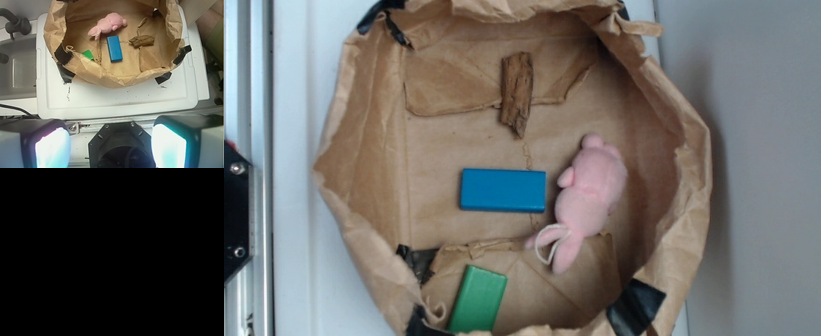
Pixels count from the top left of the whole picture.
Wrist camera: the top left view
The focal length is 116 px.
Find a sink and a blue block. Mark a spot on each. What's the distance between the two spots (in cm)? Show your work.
Sink: at (17, 70), depth ≈ 34.5 cm
Blue block: at (114, 48), depth ≈ 28.6 cm
Offset across the image ≈ 30.2 cm
Depth offset = 34.5 - 28.6 = 5.9 cm
Total distance = √(offset across the image² + depth offset²) = √(30.2² + 5.9²) = 30.8 cm
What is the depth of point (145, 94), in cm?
28.9
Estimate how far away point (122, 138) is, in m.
0.23
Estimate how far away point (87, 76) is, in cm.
18.7
